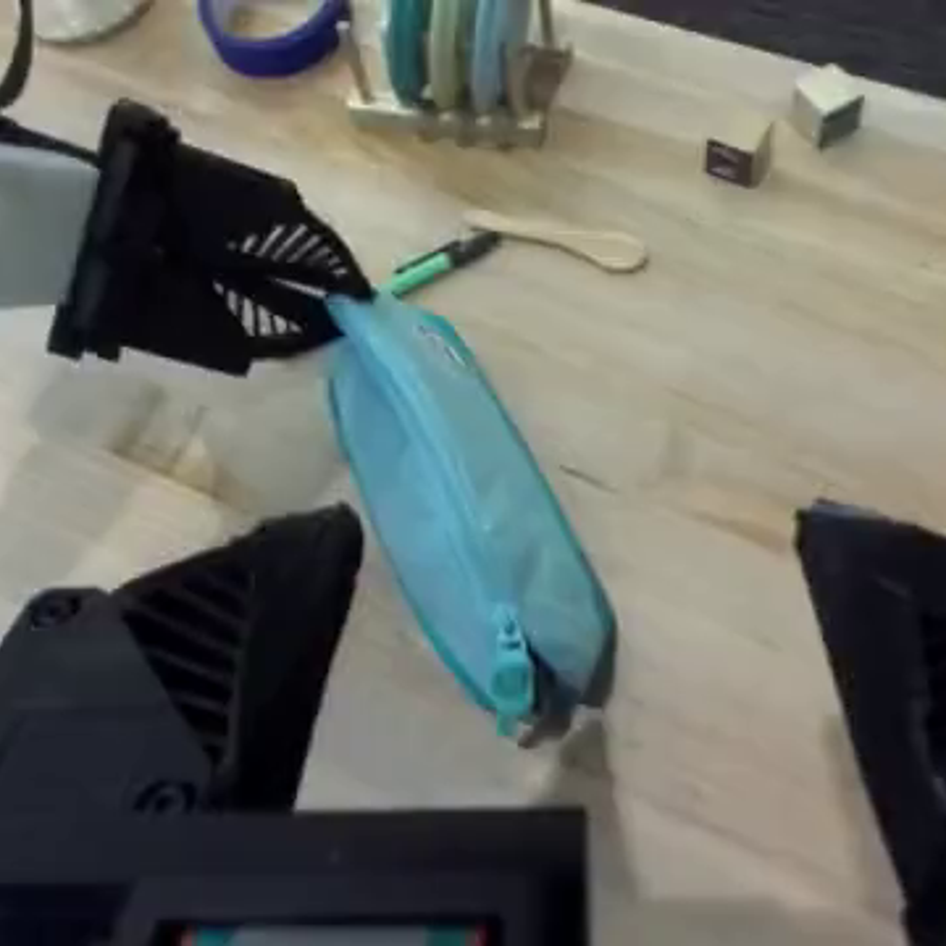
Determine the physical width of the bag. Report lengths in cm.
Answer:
7.9 centimetres
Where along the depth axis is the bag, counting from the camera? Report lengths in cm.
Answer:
That's 40.1 centimetres.
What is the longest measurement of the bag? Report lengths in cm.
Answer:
It comes to about 22.0 centimetres.
